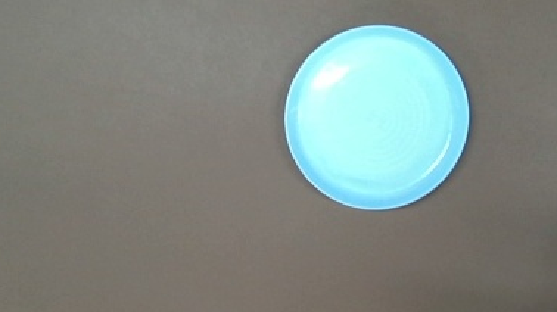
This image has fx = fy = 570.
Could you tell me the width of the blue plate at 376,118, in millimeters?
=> 185 millimeters.
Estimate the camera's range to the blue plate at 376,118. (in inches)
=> 23.3 inches.
